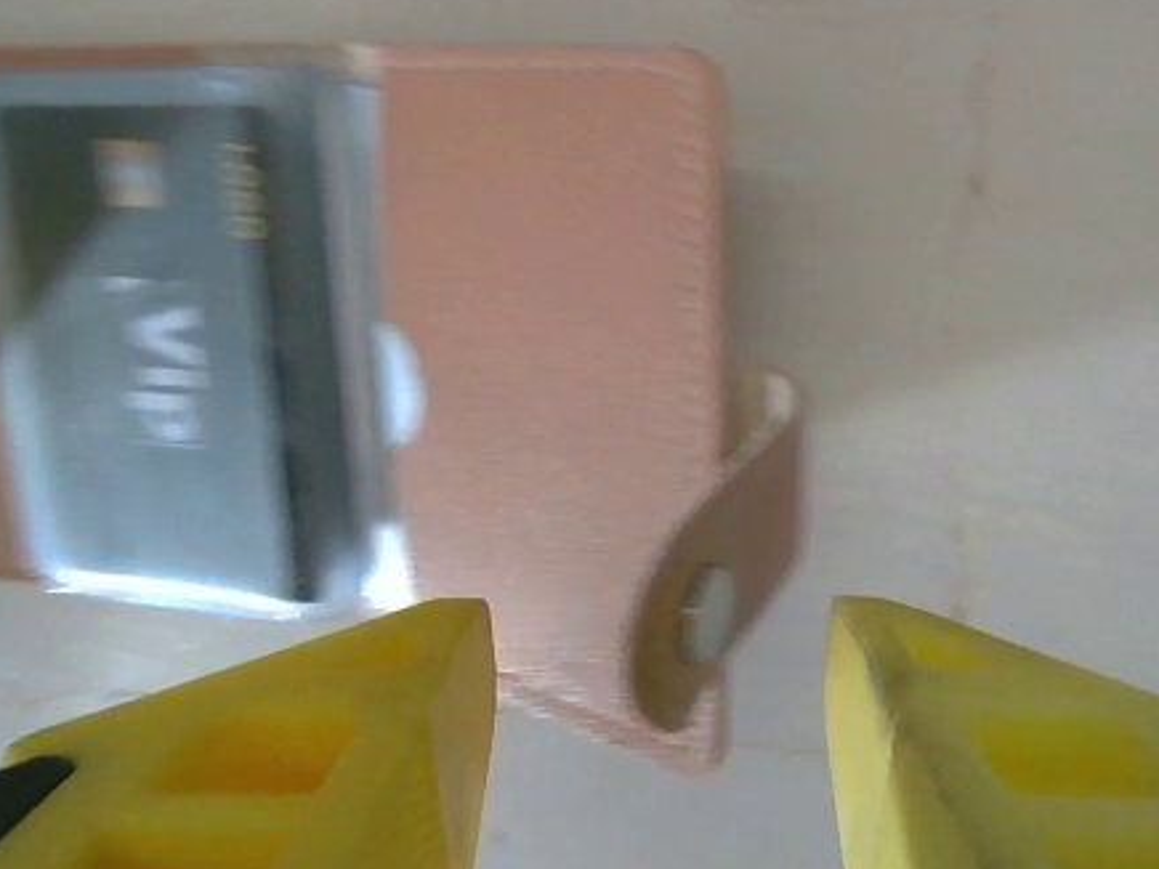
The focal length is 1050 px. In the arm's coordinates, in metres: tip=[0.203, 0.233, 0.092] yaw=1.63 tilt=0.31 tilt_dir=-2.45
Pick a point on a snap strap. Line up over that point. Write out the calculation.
Snap strap: pixel (735, 559)
Going straight down, the gripper lands at: (750, 383)
Gap right in the picture ≈ 0.001 m
Gap up in the picture ≈ -0.019 m
Picture right, in the arm's axes = (cos(yaw), sin(yaw)) = (cos(1.63), sin(1.63)) = (-0.059, 0.998)
Picture up, in the arm's axes = (-sin(yaw), cos(yaw)) = (-0.998, -0.059)
Move = gap right · picture right + gap up · picture up = 0.001 · (-0.059, 0.998) + (-0.019) · (-0.998, -0.059) = (0.019, 0.002) m
Target = tip + move = (0.203, 0.233) + (0.019, 0.002) = (0.222, 0.235) m
Distance to move = √(0.019² + 0.002²) = 0.019 m
Lined up before the move (within 0.02 m)? 0.019 < 0.02, so yes
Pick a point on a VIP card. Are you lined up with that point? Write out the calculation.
VIP card: pixel (160, 349)
Going straight down, the gripper lands at: (750, 383)
Gap right in the picture ≈ -0.099 m
Gap up in the picture ≈ 0.003 m
Picture right, in the arm's axes = (cos(yaw), sin(yaw)) = (cos(1.63), sin(1.63)) = (-0.059, 0.998)
Picture up, in the arm's axes = (-sin(yaw), cos(yaw)) = (-0.998, -0.059)
Move = gap right · picture right + gap up · picture up = -0.099 · (-0.059, 0.998) + 0.003 · (-0.998, -0.059) = (0.003, -0.099) m
Target = tip + move = (0.203, 0.233) + (0.003, -0.099) = (0.206, 0.134) m
Distance to move = √(0.003² + (-0.099)²) = 0.099 m
Lined up (within 0.02 m)? 0.099 ≥ 0.02, so no
